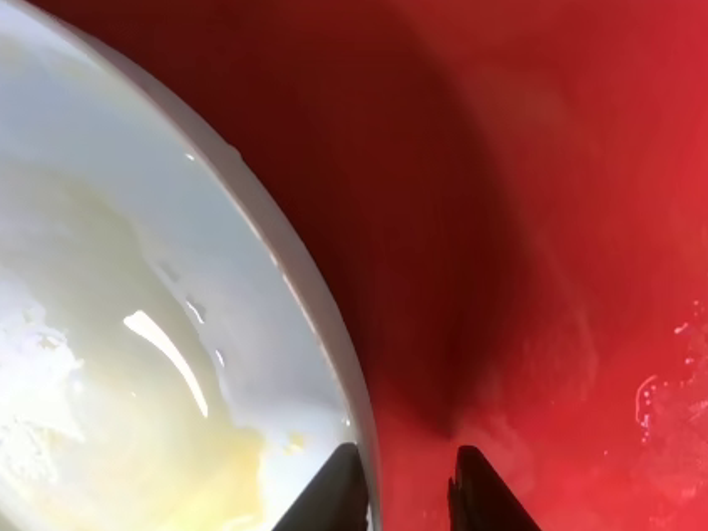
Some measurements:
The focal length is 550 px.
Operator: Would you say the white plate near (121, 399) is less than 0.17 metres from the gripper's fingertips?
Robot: Yes
